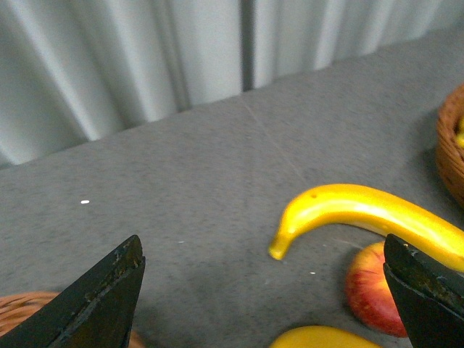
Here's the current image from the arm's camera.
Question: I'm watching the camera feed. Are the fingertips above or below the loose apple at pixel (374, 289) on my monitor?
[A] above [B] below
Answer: A

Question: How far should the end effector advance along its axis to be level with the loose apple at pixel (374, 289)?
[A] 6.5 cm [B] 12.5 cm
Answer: A

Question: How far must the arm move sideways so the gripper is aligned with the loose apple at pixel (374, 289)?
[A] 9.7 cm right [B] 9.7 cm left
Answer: A

